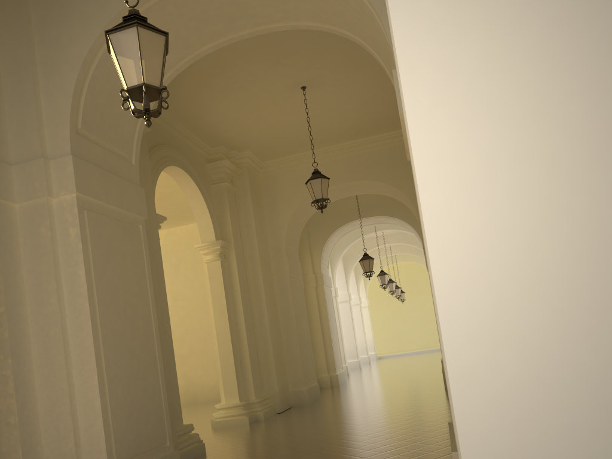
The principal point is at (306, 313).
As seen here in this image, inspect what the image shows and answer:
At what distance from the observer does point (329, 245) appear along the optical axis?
1898 centimetres

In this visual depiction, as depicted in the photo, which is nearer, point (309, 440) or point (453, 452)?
point (453, 452)

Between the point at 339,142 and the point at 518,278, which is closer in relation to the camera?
the point at 518,278

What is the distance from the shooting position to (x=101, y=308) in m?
5.90

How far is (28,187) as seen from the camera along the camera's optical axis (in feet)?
18.9

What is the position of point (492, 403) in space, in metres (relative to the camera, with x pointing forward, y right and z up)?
(0.42, 0.15, -0.07)

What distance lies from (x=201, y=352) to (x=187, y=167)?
943cm

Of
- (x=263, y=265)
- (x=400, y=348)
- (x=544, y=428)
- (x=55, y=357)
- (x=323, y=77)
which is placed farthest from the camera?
(x=400, y=348)

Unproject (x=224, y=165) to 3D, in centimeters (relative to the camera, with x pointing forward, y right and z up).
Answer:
(1248, -195, 352)

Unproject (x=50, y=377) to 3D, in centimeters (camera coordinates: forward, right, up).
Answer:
(567, -277, -70)

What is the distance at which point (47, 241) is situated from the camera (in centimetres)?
573

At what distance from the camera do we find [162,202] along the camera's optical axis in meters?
16.6

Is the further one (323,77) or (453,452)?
(323,77)

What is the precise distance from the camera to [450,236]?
0.43 meters

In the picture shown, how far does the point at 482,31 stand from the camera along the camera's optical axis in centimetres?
43

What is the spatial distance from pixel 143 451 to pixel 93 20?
4931mm

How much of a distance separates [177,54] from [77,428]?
476 centimetres

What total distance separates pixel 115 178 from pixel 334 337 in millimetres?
12996

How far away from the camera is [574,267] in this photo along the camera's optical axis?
0.41m

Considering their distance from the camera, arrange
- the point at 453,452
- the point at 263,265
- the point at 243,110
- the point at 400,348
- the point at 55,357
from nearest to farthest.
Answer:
the point at 453,452
the point at 55,357
the point at 243,110
the point at 263,265
the point at 400,348

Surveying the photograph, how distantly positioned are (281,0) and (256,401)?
27.4 feet

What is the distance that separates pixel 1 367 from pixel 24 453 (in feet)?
3.04

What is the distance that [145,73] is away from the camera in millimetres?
3727
